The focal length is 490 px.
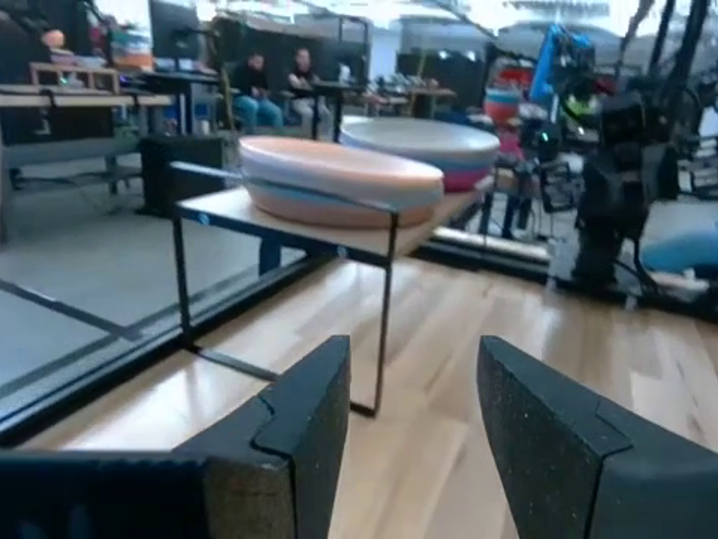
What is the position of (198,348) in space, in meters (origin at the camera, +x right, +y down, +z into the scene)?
(-0.156, 0.077, 0.477)

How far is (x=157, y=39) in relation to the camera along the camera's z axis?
402.7 cm

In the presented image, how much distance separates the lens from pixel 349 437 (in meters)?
0.38

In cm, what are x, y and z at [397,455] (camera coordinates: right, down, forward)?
(2.9, 14.0, 36.1)

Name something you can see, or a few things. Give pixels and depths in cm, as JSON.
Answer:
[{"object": "shelf", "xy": [299, 225], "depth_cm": 38.3}]

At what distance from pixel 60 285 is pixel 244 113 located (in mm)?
2412

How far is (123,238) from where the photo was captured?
317.2 cm

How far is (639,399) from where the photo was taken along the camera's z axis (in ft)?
1.48

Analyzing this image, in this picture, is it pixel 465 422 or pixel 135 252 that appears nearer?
pixel 465 422

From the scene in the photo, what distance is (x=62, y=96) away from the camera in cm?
296.0

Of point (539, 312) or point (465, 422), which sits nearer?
point (465, 422)

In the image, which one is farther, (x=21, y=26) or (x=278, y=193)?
(x=21, y=26)

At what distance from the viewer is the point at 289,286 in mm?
632

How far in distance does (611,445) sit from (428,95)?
4.47 m

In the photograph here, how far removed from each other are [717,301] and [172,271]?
2584mm

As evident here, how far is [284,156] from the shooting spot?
1.237 ft

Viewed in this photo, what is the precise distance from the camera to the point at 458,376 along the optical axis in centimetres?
46.9

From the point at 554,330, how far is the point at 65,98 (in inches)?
130.82
